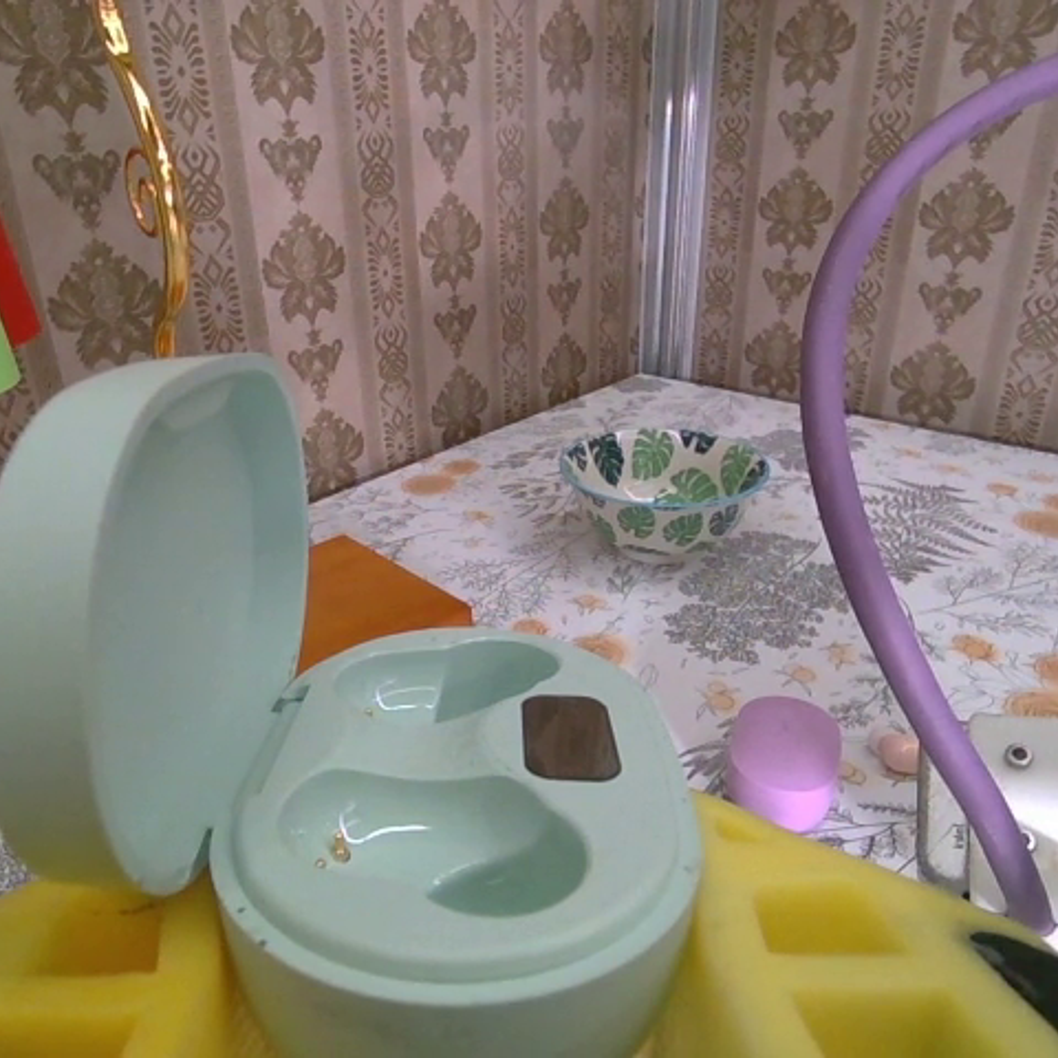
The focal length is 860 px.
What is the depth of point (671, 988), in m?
0.064
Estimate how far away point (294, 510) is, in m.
0.101
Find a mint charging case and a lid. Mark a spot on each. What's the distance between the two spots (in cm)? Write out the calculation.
Mint charging case: pixel (444, 832), depth ~ 7.2 cm
Lid: pixel (139, 583), depth ~ 6.8 cm
Difference across the image ~ 3.2 cm
Depth difference = 7.2 - 6.8 = 0.4 cm
Straight-line distance = sqrt(difference across the image**2 + depth difference**2) = sqrt(3.2**2 + 0.4**2) = 3.2 cm
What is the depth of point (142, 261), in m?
0.504
